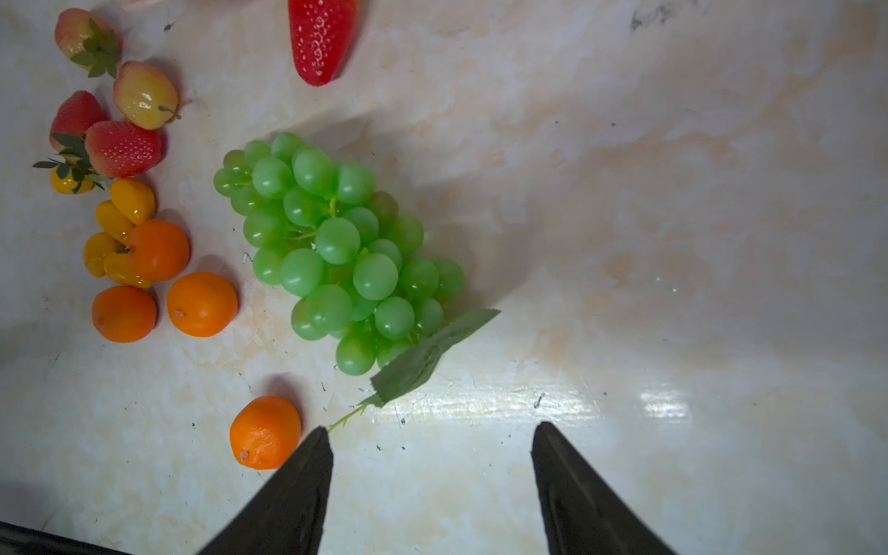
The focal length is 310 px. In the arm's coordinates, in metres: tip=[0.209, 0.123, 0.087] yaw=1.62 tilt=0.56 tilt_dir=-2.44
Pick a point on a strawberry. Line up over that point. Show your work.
Strawberry: pixel (322, 20)
Going straight down, the gripper lands at: (489, 363)
Error right in the image ≈ -0.085 m
Error up in the image ≈ 0.172 m
Image right, in the arm's axes = (cos(yaw), sin(yaw)) = (cos(1.62), sin(1.62)) = (-0.049, 0.999)
Image up, in the arm's axes = (-sin(yaw), cos(yaw)) = (-0.999, -0.049)
Move = error right · image right + error up · image up = -0.085 · (-0.049, 0.999) + 0.172 · (-0.999, -0.049) = (-0.168, -0.093) m
New position = tip + move = (0.209, 0.123) + (-0.168, -0.093) = (0.041, 0.030) m
Length of the move = √((-0.168)² + (-0.093)²) = 0.192 m
Lined up before moving (within 0.02 m)? 0.192 ≥ 0.02, so no
